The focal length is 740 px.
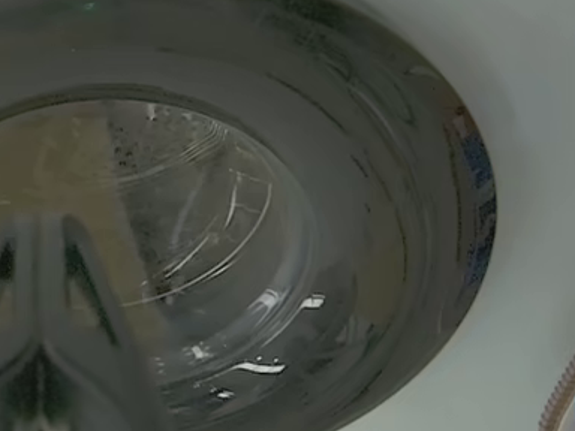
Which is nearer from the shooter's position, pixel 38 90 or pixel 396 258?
pixel 38 90

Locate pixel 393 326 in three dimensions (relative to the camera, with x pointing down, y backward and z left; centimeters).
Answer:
(7.7, -57.0, -6.8)

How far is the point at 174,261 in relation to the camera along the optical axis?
0.59m

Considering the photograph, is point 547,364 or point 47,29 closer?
point 47,29

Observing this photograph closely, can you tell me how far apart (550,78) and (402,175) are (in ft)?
0.36

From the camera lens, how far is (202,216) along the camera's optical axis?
1.853 ft

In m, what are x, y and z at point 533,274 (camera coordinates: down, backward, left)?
(0.042, -0.622, -0.168)

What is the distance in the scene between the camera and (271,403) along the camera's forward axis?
62.5 cm

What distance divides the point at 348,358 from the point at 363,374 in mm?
24

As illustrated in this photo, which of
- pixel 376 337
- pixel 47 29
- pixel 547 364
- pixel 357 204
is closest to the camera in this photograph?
pixel 47 29

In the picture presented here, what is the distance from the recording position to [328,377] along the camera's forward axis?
60.9 centimetres

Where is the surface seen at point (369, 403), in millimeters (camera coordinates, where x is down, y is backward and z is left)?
(146, -636, -58)

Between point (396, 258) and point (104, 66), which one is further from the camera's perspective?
point (396, 258)

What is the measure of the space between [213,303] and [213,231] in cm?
7.8

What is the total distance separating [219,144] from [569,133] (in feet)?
0.70

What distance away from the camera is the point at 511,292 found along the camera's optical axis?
0.63 metres

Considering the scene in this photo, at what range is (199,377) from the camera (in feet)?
2.08

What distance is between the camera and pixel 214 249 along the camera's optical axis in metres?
0.59

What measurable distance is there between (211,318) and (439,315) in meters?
0.17

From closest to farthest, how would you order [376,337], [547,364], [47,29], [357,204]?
[47,29] → [357,204] → [376,337] → [547,364]

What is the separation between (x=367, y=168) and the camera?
472 millimetres

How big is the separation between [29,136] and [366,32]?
0.21 m

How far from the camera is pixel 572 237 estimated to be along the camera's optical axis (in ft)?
1.99
